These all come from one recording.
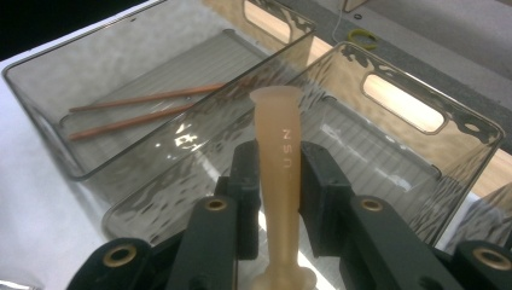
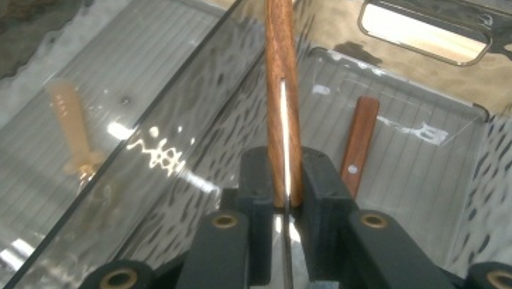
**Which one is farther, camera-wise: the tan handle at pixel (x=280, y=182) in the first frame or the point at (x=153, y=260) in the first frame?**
tan handle at pixel (x=280, y=182) in the first frame

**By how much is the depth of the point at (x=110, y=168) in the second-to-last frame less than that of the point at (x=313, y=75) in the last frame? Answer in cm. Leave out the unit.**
7.0

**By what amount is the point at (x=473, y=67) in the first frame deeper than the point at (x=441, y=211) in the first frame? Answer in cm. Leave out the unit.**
118.9

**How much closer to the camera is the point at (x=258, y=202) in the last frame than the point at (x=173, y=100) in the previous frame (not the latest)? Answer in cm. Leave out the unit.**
23.7

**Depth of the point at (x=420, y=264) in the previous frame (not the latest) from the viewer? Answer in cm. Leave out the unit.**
4.9

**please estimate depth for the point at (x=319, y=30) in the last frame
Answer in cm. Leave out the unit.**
25.4

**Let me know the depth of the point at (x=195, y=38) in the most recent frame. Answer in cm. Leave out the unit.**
27.9

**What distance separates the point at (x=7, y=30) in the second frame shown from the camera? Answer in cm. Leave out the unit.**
22.0

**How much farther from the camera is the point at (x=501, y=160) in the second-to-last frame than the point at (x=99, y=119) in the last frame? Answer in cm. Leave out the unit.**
5.0

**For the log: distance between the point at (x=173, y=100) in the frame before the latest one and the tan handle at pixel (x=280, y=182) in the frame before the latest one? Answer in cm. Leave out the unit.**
25.5

